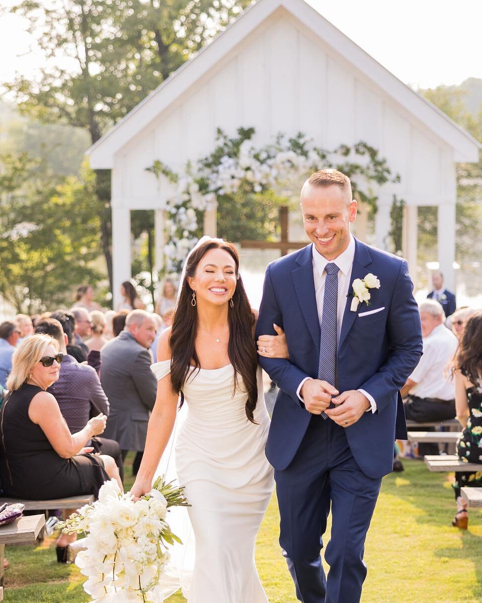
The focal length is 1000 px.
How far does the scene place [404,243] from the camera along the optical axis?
17029 mm

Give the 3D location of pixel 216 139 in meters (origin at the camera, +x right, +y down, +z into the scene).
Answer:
(-0.38, -2.52, 15.50)

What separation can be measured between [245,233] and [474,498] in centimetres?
2172

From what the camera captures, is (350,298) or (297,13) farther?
(297,13)

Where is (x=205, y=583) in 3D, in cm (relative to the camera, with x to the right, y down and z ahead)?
(-17, 138, 489)

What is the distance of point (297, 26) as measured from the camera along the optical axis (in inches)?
607

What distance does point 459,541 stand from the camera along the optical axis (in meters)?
7.87

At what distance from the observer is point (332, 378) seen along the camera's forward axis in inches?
188

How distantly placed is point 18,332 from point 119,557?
5871mm

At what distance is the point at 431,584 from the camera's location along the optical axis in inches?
265

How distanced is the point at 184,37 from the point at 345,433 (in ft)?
82.4

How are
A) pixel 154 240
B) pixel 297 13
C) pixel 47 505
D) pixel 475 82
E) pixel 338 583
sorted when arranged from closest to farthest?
pixel 338 583 < pixel 47 505 < pixel 297 13 < pixel 154 240 < pixel 475 82

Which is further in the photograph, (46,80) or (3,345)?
(46,80)

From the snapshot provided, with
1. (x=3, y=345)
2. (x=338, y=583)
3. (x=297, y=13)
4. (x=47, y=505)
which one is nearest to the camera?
(x=338, y=583)

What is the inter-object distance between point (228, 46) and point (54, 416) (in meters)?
9.55

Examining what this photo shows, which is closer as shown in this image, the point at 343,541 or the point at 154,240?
the point at 343,541

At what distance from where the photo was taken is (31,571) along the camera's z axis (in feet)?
23.8

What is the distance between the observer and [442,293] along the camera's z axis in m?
15.1

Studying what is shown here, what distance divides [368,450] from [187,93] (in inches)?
453

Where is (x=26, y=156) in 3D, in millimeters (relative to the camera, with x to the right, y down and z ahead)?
(-5686, -3848, 26329)

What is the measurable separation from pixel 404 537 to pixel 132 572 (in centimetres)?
399

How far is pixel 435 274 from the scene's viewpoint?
1506cm

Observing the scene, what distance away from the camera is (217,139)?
1550cm
